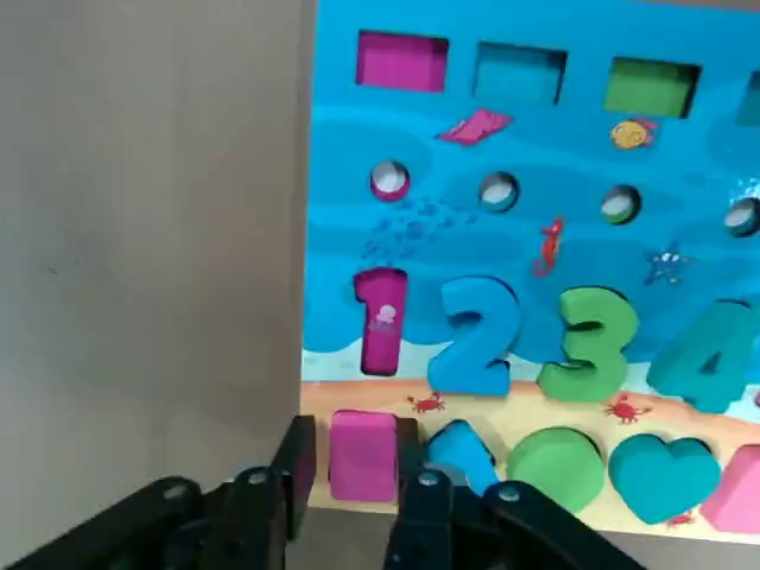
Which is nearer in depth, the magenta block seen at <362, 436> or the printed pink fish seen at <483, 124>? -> The printed pink fish.
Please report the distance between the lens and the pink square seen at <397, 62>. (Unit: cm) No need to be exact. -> 13 cm.
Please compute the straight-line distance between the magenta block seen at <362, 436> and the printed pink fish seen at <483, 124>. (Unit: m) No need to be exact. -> 0.11 m.
